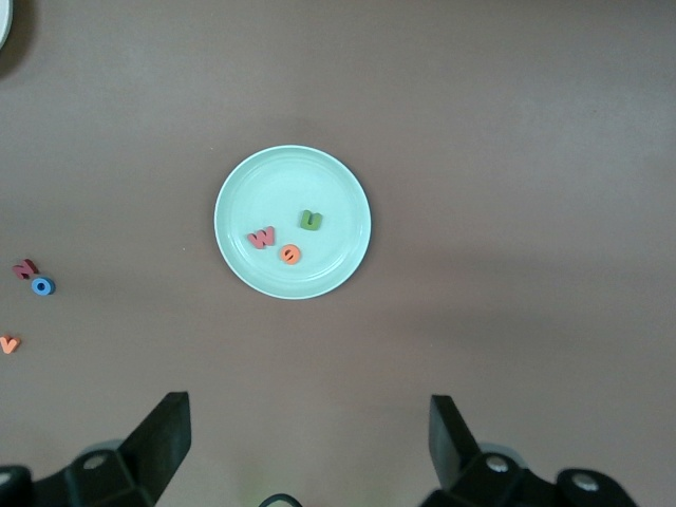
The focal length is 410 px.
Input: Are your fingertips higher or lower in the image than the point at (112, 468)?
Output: Higher.
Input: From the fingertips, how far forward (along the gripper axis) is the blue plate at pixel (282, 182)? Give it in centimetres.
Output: About 37.8 cm.
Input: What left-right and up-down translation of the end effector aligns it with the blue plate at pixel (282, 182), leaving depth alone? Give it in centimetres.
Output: 6.0 cm to the left, 11.1 cm up.
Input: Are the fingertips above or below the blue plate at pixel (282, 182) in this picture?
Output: Below.
